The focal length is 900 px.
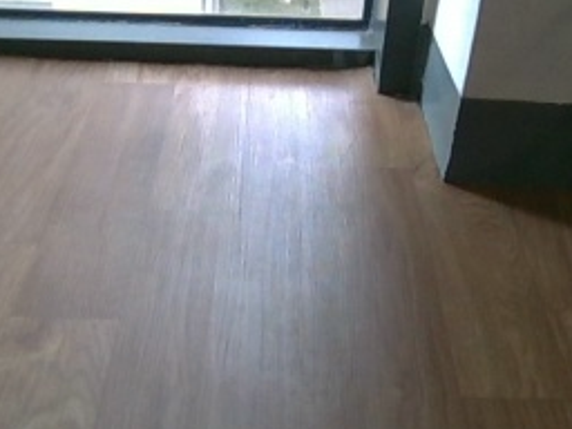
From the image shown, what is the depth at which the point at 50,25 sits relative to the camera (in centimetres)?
145.4

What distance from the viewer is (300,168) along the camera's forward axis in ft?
3.68

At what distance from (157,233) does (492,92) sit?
0.42 metres

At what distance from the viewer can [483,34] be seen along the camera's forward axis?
3.282 ft

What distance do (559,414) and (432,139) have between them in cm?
51.2

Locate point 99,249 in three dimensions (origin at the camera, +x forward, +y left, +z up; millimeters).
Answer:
(948, 201, -37)

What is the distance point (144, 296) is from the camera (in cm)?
88.0

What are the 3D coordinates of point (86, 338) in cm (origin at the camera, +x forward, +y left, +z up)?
(82.4, 18.8, -11.6)

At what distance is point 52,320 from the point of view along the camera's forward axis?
84.3cm

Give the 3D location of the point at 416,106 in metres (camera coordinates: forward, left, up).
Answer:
(1.300, -0.186, 0.156)

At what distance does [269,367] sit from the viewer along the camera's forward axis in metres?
0.81

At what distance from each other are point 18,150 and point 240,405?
1.751ft

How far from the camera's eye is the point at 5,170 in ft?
3.55

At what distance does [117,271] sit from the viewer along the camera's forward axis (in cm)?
91.4

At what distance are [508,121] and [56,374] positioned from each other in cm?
60.5

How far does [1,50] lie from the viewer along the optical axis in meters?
1.41

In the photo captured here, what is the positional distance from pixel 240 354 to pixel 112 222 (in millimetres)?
261

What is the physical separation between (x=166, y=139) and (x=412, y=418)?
558 mm
